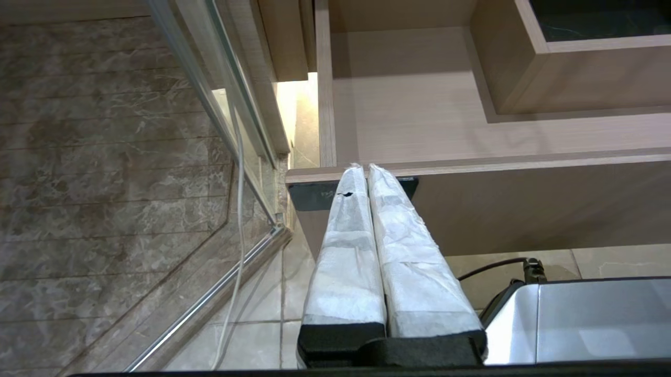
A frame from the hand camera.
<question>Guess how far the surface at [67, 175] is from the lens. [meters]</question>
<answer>The depth is 0.654 meters.</answer>
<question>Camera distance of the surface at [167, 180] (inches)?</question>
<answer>Maybe 25.7 inches.</answer>
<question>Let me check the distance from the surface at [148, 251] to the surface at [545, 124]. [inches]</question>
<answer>I get 25.3 inches.</answer>
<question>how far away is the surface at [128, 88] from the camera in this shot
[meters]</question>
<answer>About 0.753 meters from the camera.</answer>
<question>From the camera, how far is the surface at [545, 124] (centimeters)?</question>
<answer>Roughly 44.4 centimeters.</answer>
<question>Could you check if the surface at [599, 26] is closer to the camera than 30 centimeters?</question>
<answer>no</answer>
